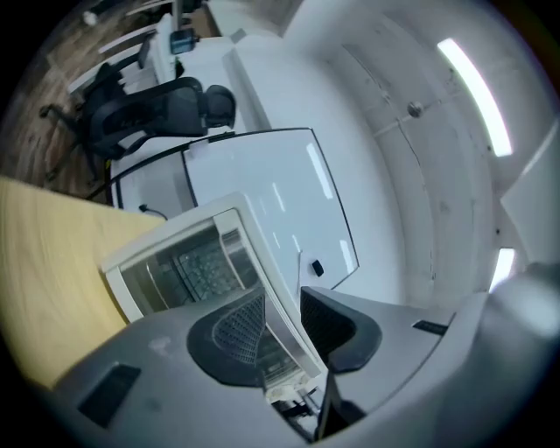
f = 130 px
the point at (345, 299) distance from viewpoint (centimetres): 8
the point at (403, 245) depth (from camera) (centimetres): 161
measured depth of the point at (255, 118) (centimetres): 100
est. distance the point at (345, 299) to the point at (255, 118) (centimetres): 138
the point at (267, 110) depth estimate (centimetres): 89
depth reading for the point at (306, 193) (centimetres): 80
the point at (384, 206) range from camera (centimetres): 140
